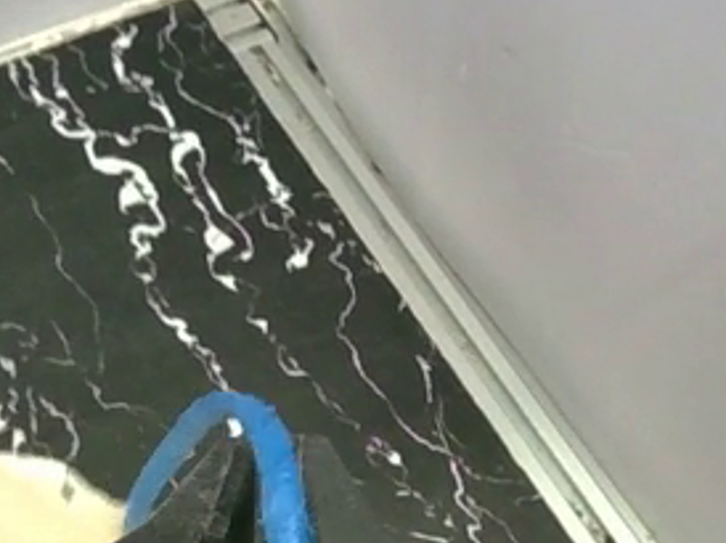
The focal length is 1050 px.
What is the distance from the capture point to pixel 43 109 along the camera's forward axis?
2.118 feet

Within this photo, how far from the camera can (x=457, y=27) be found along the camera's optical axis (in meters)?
0.509

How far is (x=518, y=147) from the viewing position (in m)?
0.493

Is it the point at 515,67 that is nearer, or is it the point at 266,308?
the point at 515,67

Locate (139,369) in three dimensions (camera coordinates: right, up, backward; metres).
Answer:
(-0.117, -0.052, -0.539)

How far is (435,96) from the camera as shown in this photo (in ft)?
1.836

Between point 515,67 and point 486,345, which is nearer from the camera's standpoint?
point 515,67

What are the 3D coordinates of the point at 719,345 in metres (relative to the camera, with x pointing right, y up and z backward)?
(0.135, -0.029, -0.400)

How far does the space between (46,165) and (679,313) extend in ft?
1.256

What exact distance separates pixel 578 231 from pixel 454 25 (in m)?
0.121

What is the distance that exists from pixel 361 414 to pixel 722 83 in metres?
0.252

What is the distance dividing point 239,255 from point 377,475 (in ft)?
0.501

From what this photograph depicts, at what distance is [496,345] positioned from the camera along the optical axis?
56.1cm

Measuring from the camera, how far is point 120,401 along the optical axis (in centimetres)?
52.9

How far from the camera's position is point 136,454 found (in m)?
0.512

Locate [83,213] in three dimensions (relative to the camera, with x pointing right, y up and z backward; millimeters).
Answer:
(-162, 33, -599)

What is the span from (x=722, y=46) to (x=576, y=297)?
0.171m

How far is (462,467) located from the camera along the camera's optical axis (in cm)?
51.1

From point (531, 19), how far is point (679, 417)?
0.178 meters

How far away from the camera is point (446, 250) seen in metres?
0.602
